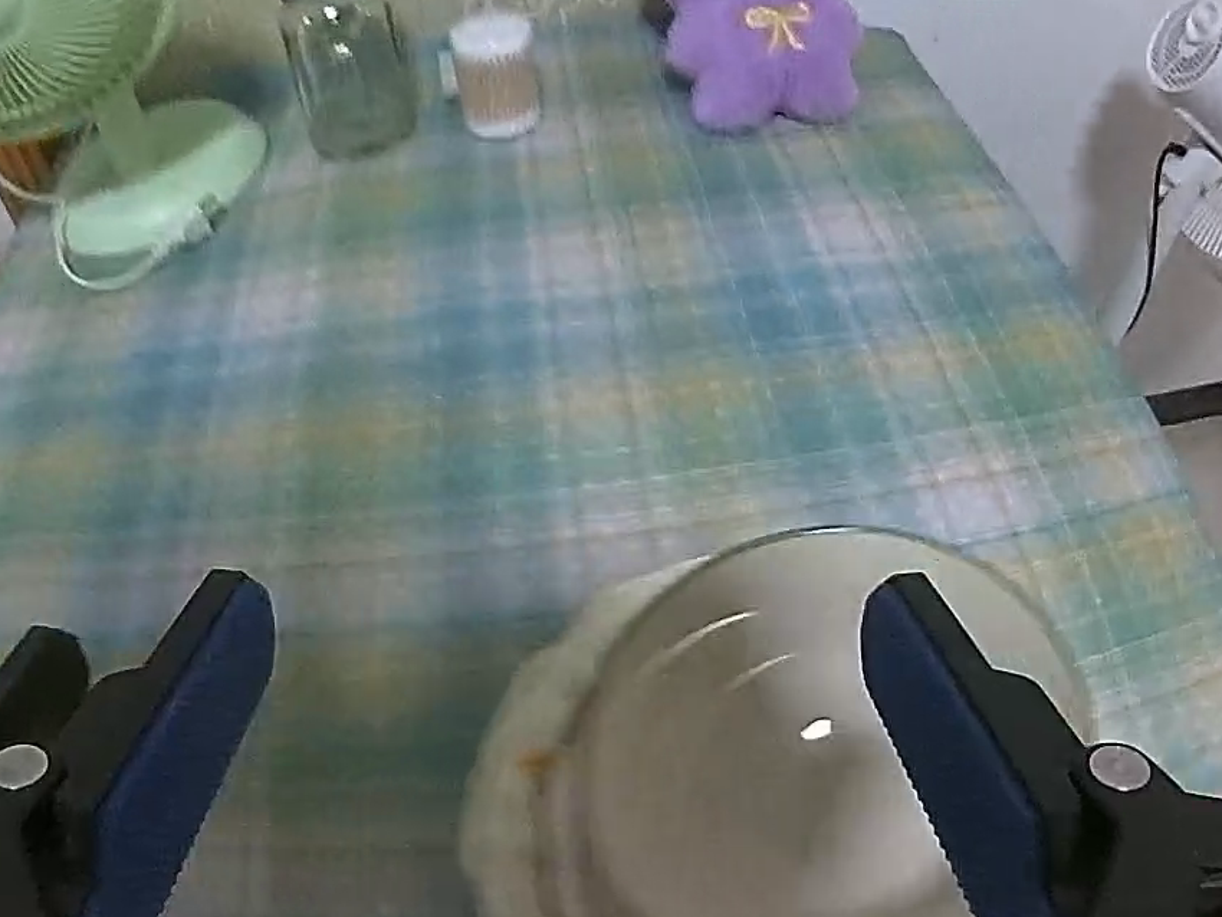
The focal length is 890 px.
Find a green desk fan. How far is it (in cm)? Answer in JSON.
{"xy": [26, 40], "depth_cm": 38.9}
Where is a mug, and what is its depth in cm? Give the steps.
Location: (496, 76)
Opposite edges: (487, 12), (499, 138)
Size in pixels = sqrt((499 - 487)**2 + (138 - 12)**2) = 127 px
Actual size ~ 8.6 cm
Depth = focal length * actual size / size in pixels = 890 * 8.6 / 127 = 60.3 cm
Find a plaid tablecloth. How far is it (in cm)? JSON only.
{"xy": [544, 342], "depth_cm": 45.8}
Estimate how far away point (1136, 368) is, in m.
1.12
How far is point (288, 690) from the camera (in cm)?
33.5
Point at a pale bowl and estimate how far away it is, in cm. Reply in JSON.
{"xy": [759, 788], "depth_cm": 18.4}
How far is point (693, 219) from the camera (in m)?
0.52
